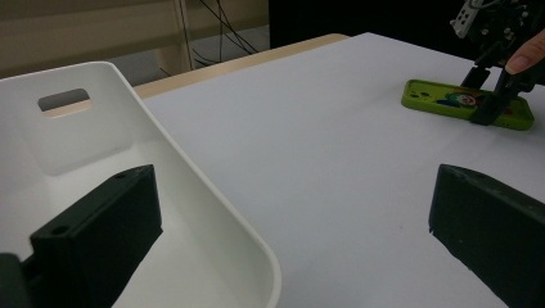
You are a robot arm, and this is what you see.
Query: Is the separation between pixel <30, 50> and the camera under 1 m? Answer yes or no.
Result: No.
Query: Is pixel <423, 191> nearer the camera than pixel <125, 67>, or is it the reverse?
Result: pixel <423, 191>
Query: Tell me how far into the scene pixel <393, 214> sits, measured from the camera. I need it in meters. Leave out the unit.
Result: 0.239
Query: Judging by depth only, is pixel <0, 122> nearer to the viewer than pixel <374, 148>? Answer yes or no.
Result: Yes.
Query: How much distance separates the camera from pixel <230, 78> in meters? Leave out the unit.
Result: 0.453
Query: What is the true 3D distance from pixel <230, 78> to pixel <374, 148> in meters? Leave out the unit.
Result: 0.258
